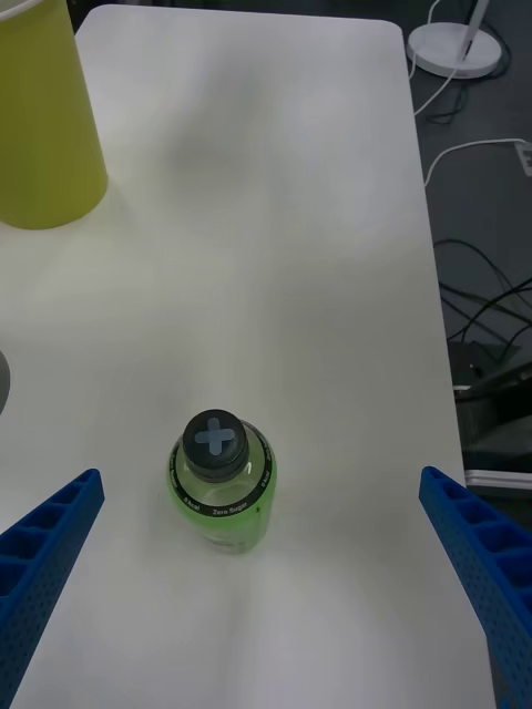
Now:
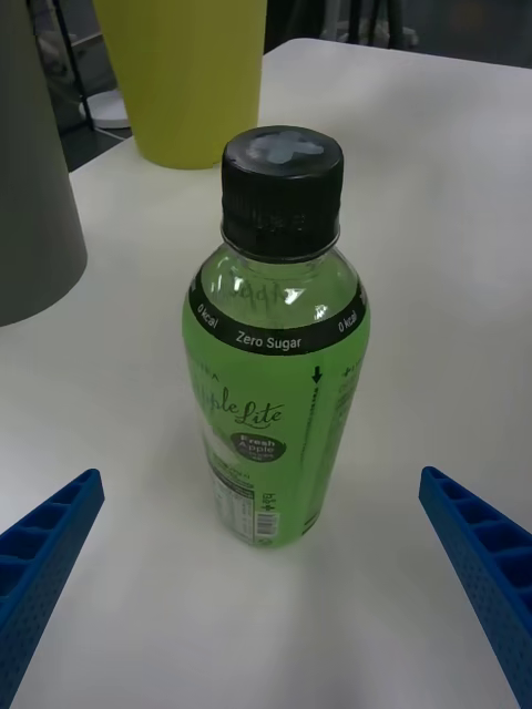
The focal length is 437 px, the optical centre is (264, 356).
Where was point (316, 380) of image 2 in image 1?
[258, 511]
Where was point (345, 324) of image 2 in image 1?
[264, 481]
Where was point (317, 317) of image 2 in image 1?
[250, 488]
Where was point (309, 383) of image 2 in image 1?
[255, 514]
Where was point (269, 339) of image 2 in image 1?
[230, 509]
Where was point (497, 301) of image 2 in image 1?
[348, 300]
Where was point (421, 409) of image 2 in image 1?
[315, 413]
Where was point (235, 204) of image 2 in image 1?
[198, 470]
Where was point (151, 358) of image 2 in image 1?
[107, 439]
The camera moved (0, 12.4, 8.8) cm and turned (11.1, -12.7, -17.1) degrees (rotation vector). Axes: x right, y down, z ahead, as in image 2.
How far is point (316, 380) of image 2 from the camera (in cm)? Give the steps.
Match in image 1: (258, 511)
Lens distortion: small
Without the rotation = (258, 511) rotated by (-11.1, 12.7, 17.1) degrees = (295, 621)
Shift in y = 621 - 380 = 241 px
Pixels from centre = 621 - 356 = 265 px
Depth = (focal length * move down - pixels from centre * move ahead) / shift = (437 * 12.4 - 265 * 8.8) / 241 = (5418.8 - 2332) / 241 = 3086.8 / 241 = 12.8 cm
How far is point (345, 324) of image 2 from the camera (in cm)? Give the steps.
Match in image 1: (264, 481)
Lens distortion: small
Without the rotation = (264, 481) rotated by (-11.1, 12.7, 17.1) degrees = (311, 590)
Shift in y = 590 - 324 = 266 px
Pixels from centre = 590 - 356 = 234 px
Depth = (focal length * move down - pixels from centre * move ahead) / shift = (437 * 12.4 - 234 * 8.8) / 266 = (5418.8 - 2059.2) / 266 = 3359.6 / 266 = 12.6 cm
